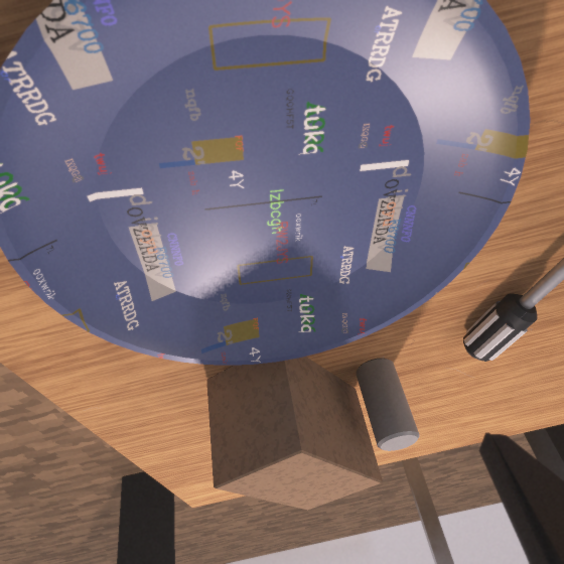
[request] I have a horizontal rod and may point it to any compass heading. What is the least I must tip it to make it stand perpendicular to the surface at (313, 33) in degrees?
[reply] Around 65 degrees
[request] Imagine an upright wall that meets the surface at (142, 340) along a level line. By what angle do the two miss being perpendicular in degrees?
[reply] Around 38 degrees
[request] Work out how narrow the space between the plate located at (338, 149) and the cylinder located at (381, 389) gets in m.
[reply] Around 0.05 meters
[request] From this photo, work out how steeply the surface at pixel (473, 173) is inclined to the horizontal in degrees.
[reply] Around 29 degrees
